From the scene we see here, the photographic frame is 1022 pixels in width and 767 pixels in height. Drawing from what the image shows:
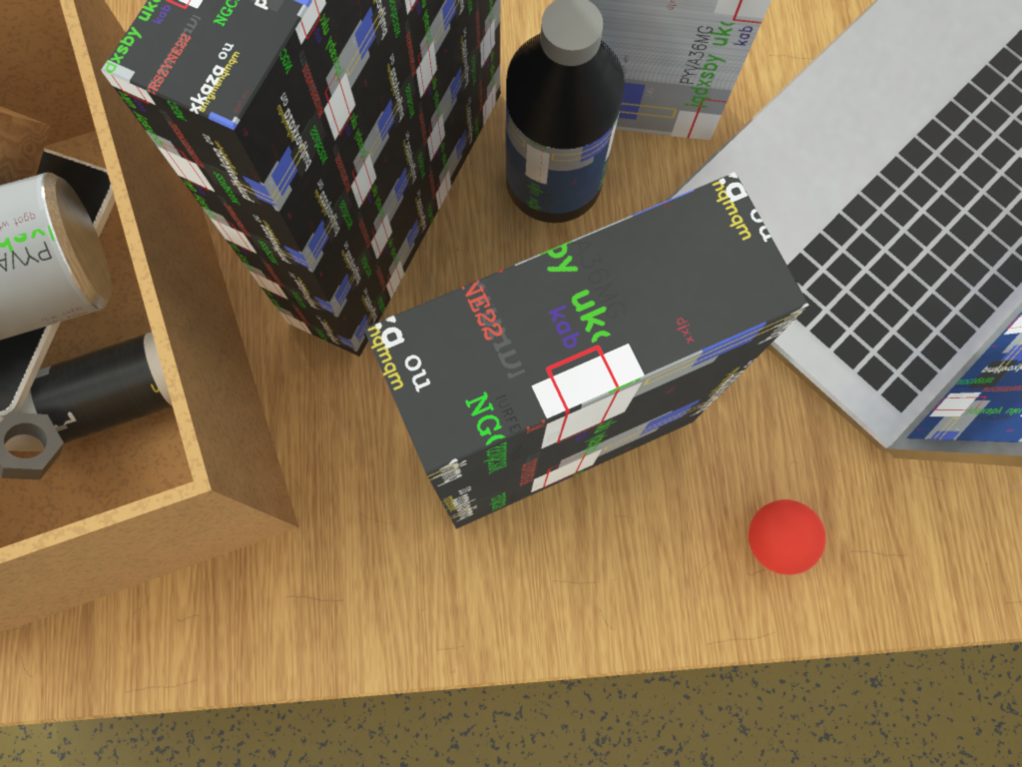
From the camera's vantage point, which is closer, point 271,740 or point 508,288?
point 508,288

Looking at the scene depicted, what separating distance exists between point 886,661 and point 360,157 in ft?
3.738

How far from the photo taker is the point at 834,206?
590mm

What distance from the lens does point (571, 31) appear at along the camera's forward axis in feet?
1.463

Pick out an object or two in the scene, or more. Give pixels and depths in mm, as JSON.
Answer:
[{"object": "box", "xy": [586, 348], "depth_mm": 346}, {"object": "nut", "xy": [33, 428], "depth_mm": 507}]

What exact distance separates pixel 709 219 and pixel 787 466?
24.9cm

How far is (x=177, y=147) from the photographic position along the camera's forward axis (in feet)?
1.149

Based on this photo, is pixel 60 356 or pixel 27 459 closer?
pixel 27 459

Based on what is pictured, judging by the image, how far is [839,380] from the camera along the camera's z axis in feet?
1.844

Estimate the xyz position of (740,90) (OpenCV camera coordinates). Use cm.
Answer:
(15.5, -19.8, 62.3)

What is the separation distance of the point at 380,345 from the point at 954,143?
446 mm

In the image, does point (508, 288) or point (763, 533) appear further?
point (763, 533)

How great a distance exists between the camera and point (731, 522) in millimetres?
552

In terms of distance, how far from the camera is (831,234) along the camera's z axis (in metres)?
0.584

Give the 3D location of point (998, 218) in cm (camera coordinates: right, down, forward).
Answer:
(31.1, -10.5, 58.9)

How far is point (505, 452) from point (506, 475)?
64 mm

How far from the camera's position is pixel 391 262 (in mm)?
549

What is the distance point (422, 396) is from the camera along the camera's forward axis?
1.119 feet
